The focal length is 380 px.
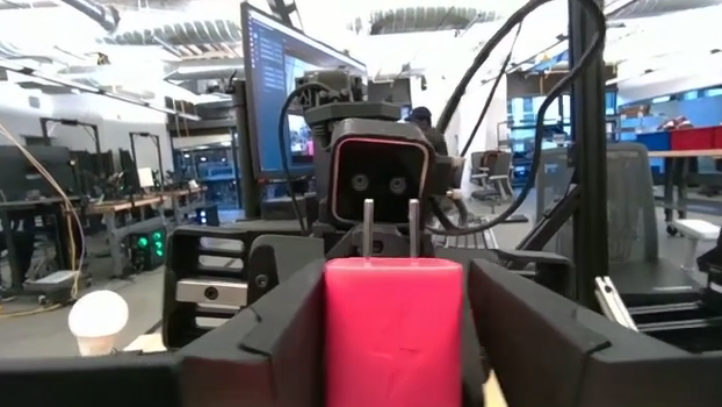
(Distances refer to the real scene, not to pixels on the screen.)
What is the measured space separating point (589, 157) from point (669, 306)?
12.24 inches

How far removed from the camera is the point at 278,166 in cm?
97.5

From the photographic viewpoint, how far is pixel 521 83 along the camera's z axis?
16.701 feet

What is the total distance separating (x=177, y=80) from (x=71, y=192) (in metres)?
2.293

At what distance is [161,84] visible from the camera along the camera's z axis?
5.177 metres

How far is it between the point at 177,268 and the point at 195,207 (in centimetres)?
556.6

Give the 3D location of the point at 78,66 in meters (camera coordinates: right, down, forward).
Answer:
(-3.467, -1.672, 4.585)

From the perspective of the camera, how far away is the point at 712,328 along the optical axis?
0.540 meters

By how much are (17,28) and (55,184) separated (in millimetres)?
1824

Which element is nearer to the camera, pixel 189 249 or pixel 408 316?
pixel 408 316

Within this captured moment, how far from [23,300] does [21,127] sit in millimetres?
1941

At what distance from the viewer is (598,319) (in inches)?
2.65

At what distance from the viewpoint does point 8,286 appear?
3.396m

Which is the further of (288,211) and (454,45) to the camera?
(454,45)

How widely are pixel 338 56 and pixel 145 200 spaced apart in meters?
4.103

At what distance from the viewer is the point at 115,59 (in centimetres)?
476.8

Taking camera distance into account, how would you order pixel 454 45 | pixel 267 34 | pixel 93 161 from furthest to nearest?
pixel 454 45 → pixel 93 161 → pixel 267 34

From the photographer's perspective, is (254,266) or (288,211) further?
(288,211)

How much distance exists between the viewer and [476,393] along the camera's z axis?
94 millimetres

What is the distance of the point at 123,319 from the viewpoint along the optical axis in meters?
0.446

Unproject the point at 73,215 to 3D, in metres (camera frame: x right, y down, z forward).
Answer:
(-2.800, 0.119, 3.634)

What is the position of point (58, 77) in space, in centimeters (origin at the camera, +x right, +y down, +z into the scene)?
(-363.3, -151.2, 449.0)

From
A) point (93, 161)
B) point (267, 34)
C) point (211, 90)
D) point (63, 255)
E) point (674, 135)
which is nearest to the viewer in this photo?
point (267, 34)
